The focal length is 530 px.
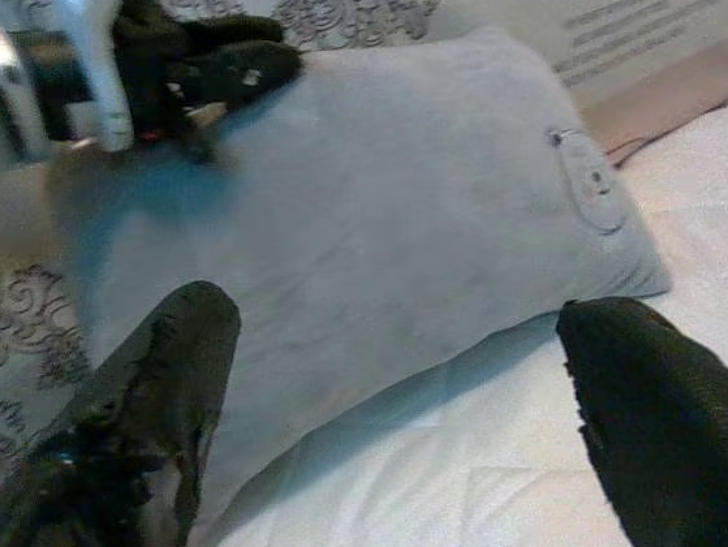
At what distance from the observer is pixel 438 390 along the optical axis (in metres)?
0.369

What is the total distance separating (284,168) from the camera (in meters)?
0.297

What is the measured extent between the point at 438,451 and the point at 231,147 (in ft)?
0.714

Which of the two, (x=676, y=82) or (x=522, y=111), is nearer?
(x=522, y=111)

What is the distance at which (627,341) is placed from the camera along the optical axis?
0.082 metres

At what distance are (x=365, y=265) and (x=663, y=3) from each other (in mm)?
645

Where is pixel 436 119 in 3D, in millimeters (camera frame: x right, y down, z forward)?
(46, -97, 336)

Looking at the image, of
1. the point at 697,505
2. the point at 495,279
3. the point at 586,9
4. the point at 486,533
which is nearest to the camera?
the point at 697,505

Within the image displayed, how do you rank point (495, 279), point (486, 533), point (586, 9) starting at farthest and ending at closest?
point (586, 9)
point (495, 279)
point (486, 533)

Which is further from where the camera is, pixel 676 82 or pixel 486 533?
pixel 676 82

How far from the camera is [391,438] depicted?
13.46 inches

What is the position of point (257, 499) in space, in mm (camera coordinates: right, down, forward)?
(-66, 139, 327)

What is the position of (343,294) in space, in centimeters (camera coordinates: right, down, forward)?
(-1.2, 1.2, 30.1)

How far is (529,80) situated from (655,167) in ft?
1.019

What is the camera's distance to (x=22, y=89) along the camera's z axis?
0.718 ft

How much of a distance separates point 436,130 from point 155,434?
29.9 cm

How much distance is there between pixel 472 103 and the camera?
0.351 meters

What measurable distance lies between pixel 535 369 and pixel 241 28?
28.5cm

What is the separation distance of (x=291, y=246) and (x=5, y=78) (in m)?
0.146

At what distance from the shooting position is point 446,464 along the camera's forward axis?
319 mm

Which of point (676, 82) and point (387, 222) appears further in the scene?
point (676, 82)

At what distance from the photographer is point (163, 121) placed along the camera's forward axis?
0.271m

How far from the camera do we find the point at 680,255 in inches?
18.14
